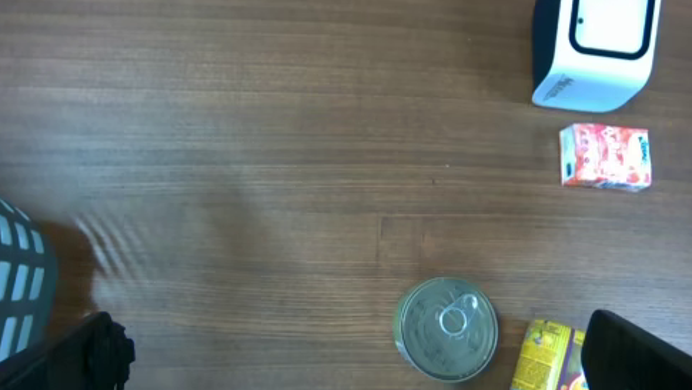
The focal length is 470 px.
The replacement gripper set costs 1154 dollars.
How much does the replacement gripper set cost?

The replacement gripper set costs 1154 dollars.

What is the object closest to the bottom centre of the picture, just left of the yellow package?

A pull-tab can

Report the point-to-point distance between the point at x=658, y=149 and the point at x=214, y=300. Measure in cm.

approx. 42.8 cm

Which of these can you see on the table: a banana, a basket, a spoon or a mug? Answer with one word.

Basket

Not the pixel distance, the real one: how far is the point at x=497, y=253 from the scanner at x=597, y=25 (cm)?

approx. 20.9 cm

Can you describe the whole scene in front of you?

I'm looking down at a brown wood-grain table with a few items spread around its edges and a large empty area in the middle. A white and black device and a small pink and white package are on the right, with a round metal-topped can and a yellow package below them. Part of a grey slotted basket shows on the left, and dark gripper fingers reach in at the bottom corners.

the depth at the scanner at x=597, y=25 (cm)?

approx. 37.4 cm

